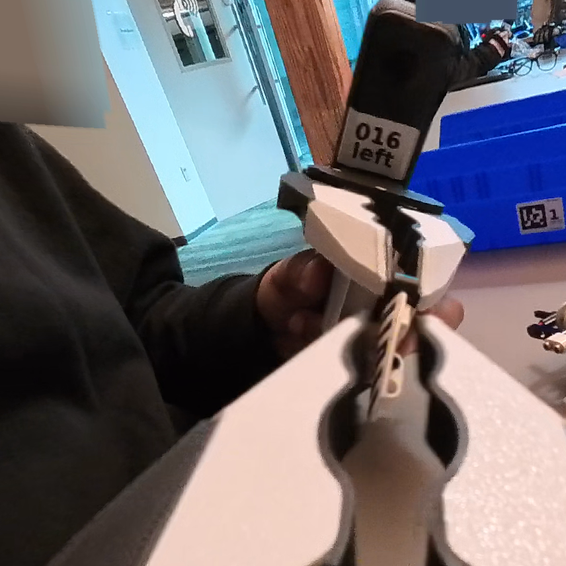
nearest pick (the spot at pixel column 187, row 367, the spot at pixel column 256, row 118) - the spot at pixel column 187, row 367
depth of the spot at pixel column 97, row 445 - 0.273 m
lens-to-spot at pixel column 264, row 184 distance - 5.296 m
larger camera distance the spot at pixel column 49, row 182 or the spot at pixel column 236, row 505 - the spot at pixel column 49, row 182
